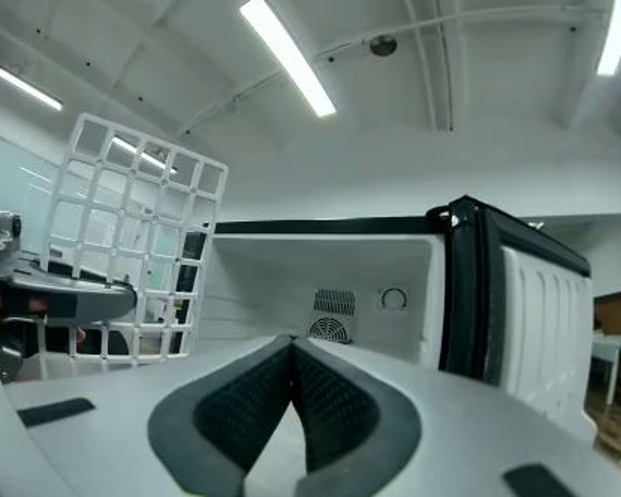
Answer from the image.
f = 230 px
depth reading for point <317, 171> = 3.20 m
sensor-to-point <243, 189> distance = 3.93 m
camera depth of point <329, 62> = 2.02 m
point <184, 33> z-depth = 1.70 m
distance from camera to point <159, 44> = 1.67 m
